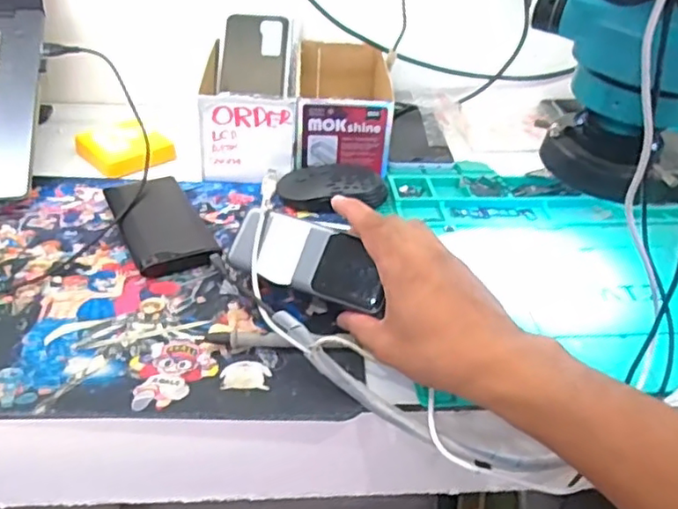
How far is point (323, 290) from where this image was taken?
0.449 m

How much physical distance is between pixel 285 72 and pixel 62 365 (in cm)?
40.6

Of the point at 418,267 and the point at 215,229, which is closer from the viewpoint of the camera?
the point at 418,267

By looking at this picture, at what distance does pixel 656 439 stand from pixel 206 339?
297 millimetres

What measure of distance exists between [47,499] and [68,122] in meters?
0.435

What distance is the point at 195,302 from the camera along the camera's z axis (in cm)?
48.7

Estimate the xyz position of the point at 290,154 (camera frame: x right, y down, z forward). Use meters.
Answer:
(-0.049, -0.100, 0.619)

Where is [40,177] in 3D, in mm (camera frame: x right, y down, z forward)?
(-297, -77, 613)

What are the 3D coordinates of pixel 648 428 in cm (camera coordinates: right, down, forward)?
(15.2, 8.6, 30.3)

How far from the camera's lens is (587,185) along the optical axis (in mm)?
440

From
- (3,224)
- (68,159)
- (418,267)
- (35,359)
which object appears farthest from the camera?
(68,159)

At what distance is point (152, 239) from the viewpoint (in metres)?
0.540

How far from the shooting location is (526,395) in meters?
0.344

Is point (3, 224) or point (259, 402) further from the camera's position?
point (3, 224)

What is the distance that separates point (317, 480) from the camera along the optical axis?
479 mm

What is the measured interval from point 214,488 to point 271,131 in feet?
1.074

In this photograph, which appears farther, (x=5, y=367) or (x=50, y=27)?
(x=50, y=27)

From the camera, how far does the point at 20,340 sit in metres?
0.445

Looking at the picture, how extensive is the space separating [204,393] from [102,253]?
0.184 m

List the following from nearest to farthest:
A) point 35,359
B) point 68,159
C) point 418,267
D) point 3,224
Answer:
point 418,267 → point 35,359 → point 3,224 → point 68,159

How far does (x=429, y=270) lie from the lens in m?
0.390

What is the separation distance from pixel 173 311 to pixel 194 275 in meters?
0.044

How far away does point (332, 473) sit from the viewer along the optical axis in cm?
47.3
